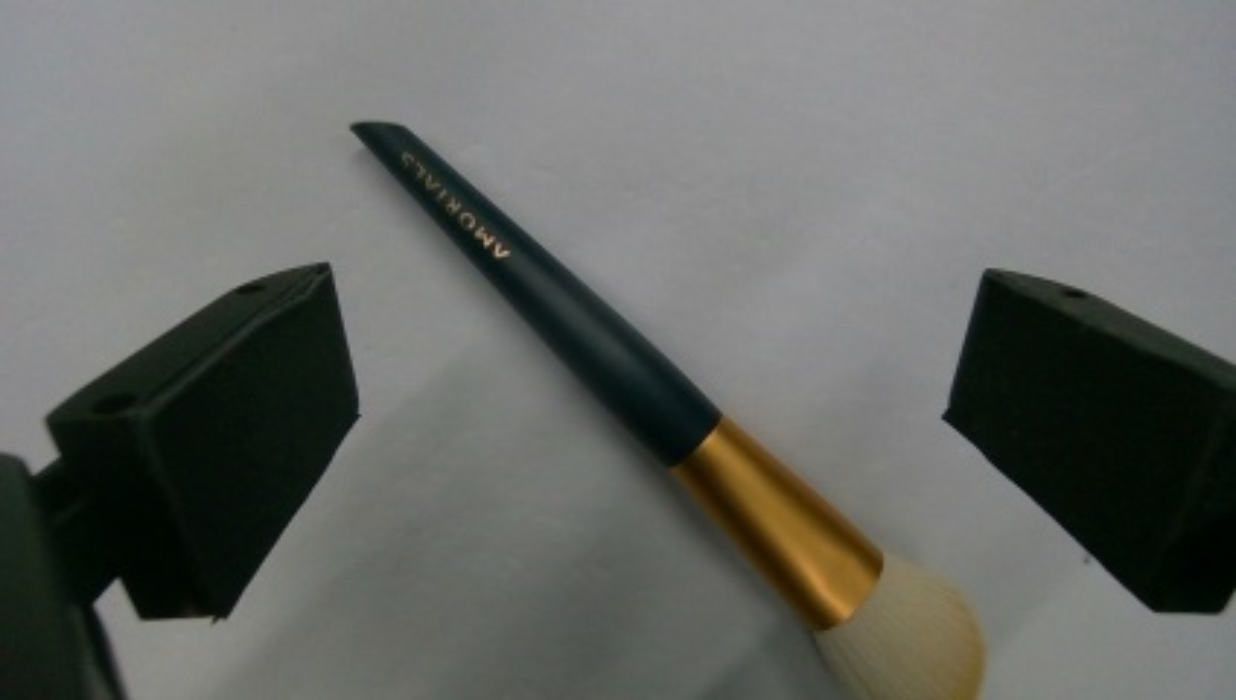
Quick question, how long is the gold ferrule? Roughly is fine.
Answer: approx. 46 millimeters
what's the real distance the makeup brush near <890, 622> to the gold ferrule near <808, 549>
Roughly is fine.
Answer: approx. 22 millimeters
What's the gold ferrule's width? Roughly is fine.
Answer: approx. 19 millimeters
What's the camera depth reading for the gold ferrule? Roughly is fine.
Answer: approx. 129 millimeters
